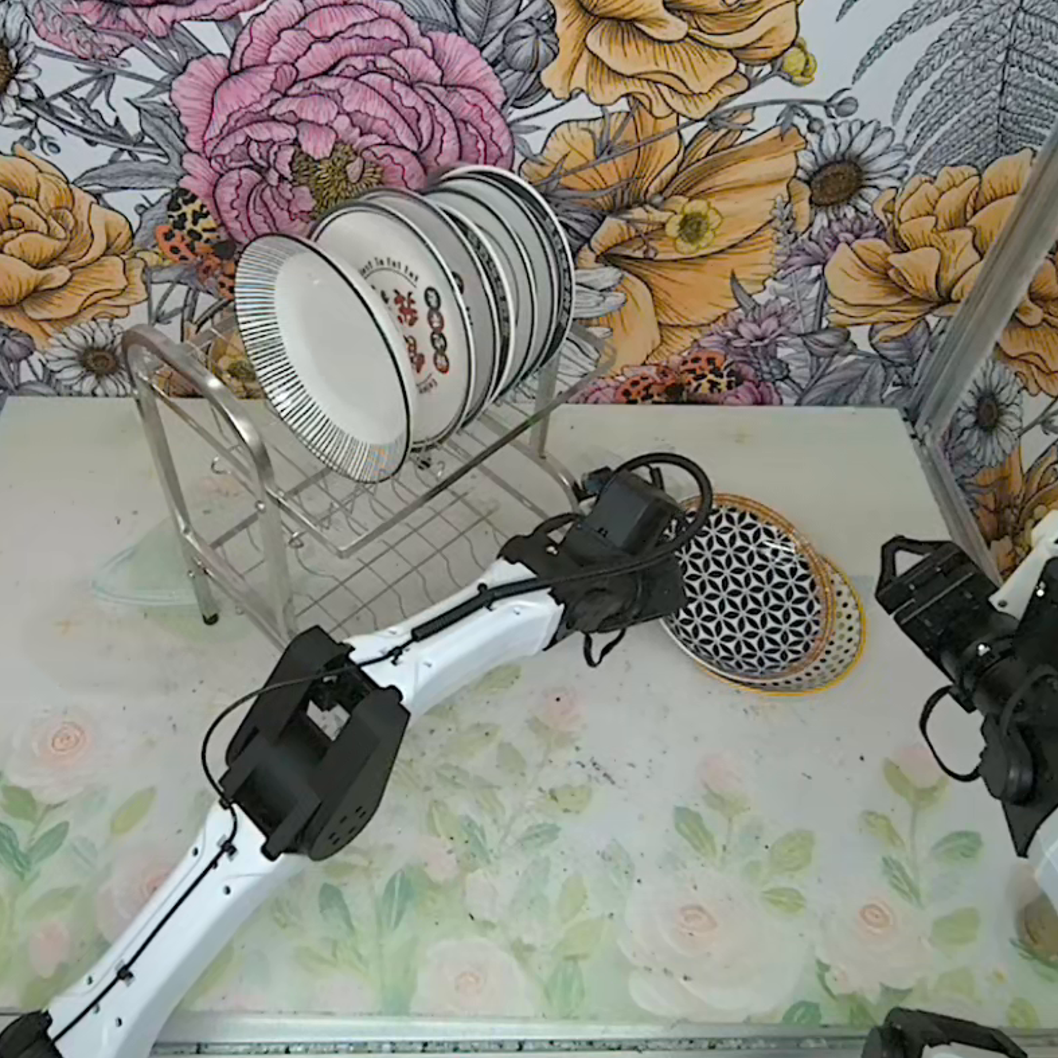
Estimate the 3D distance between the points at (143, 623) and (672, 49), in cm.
75.6
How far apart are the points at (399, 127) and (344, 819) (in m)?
0.67
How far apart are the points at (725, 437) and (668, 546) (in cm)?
37.1
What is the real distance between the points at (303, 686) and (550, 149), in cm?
63.0
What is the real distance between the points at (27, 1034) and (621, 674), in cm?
60.5
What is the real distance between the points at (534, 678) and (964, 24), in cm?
72.0
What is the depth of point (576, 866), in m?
0.89
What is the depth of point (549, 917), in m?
0.86
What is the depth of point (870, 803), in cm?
93.2
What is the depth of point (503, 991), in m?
0.83
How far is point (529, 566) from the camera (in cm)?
77.4
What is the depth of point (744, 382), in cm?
125.7
